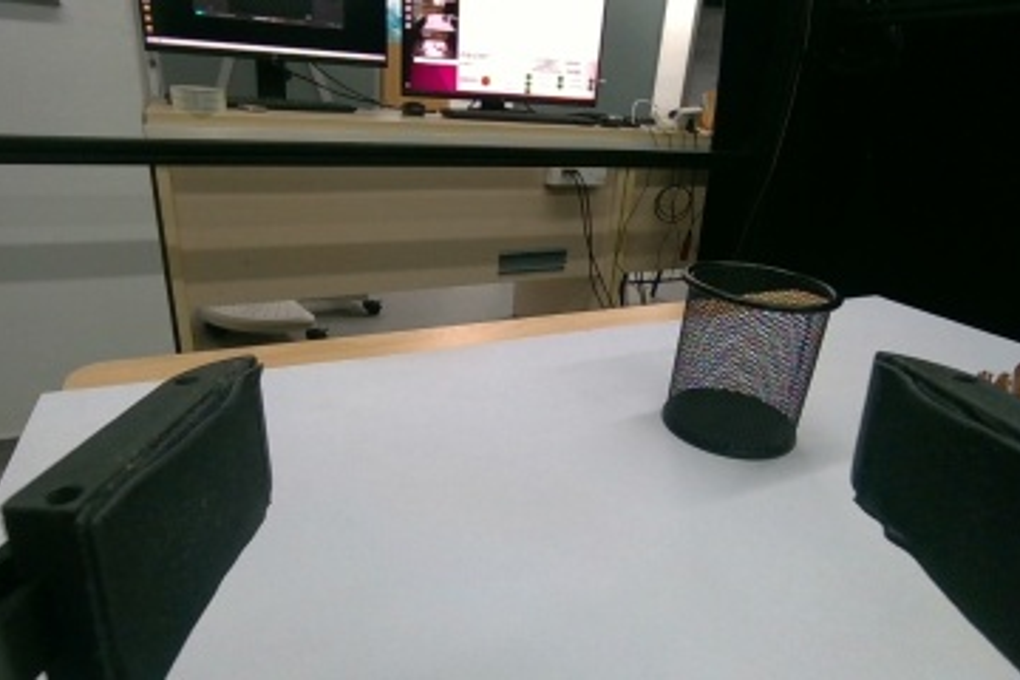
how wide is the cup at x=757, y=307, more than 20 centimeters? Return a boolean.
False

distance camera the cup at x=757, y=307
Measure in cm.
Approximately 32.9 centimeters

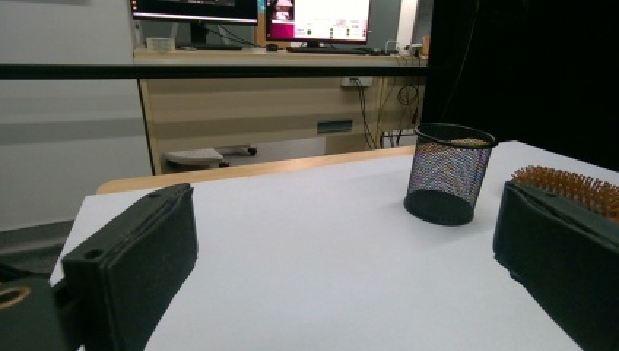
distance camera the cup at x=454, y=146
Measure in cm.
Approximately 32.3 centimeters

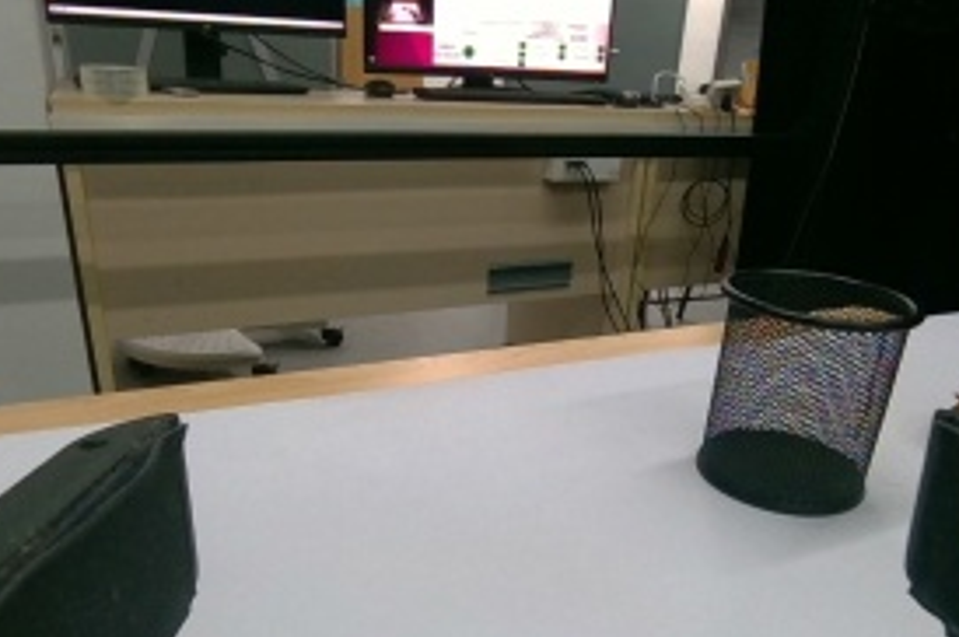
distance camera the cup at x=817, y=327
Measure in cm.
Approximately 32.4 centimeters

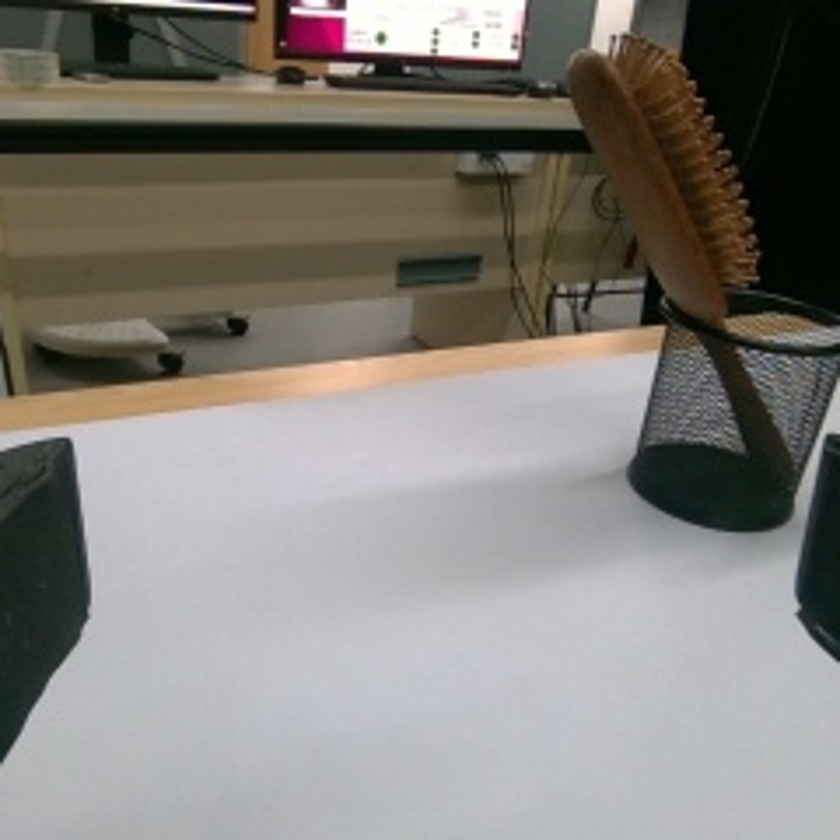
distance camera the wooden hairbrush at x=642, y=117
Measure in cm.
Approximately 29.6 centimeters

